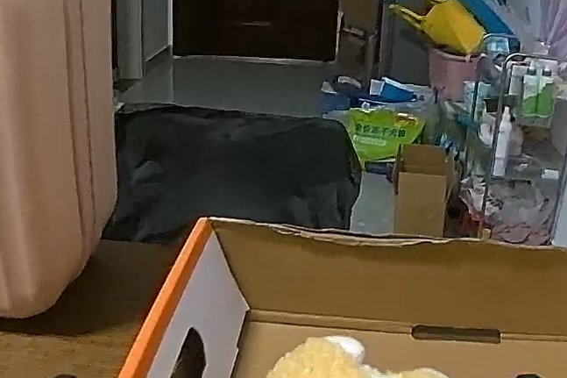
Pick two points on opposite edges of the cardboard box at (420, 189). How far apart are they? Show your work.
Real size ≈ 17.7 cm
Edge pixels: (395, 188), (451, 192)
Apparent size = √((451 - 395)² + (192 - 188)²) = 56 px
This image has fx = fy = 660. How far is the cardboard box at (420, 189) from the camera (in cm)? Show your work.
Depth = focal length × real size / apparent size = 660 × 17.7 / 56 = 208.6 cm
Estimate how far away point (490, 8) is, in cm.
219.0
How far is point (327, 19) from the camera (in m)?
4.534
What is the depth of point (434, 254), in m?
0.390
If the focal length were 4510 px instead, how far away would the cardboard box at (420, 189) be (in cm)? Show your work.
Depth = focal length × real size / apparent size = 4510 × 17.7 / 56 = 1425.5 cm
